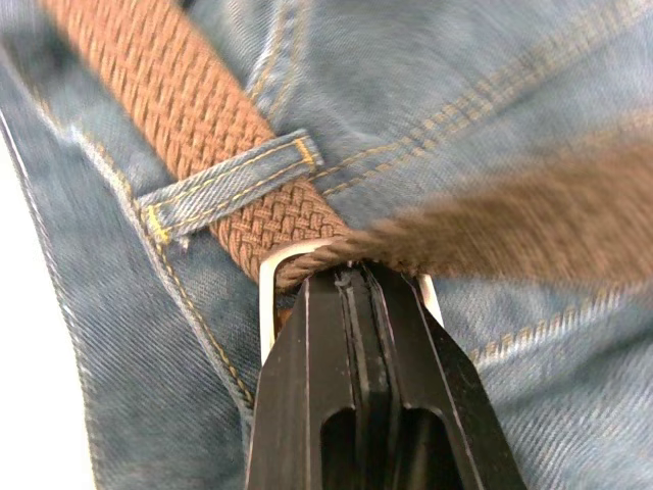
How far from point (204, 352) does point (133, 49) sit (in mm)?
92

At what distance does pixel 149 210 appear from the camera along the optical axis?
0.365ft

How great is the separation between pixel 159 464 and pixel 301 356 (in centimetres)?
5.8

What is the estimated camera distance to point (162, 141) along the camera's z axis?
11.2 centimetres

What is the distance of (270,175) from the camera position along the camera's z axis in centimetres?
11.1

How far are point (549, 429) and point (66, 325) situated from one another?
120mm

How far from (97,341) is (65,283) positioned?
0.022 metres

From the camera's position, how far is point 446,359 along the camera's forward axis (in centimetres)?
6.3

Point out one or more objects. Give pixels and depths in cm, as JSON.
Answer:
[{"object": "braided belt", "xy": [195, 113], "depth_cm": 11.3}, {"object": "buckle", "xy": [267, 291], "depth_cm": 9.3}]

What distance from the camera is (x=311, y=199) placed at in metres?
0.109

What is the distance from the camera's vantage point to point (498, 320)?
9.8 centimetres

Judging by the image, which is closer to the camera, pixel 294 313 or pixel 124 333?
pixel 294 313

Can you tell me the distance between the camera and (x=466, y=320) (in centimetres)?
9.8

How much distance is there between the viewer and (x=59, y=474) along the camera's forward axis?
9.0cm

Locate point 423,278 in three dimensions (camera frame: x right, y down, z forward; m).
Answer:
(0.020, 0.007, 0.080)

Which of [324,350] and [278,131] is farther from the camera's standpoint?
[278,131]

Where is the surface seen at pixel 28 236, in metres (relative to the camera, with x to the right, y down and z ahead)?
(-0.080, -0.002, 0.106)

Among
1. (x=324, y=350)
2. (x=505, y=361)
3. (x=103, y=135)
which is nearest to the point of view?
(x=324, y=350)
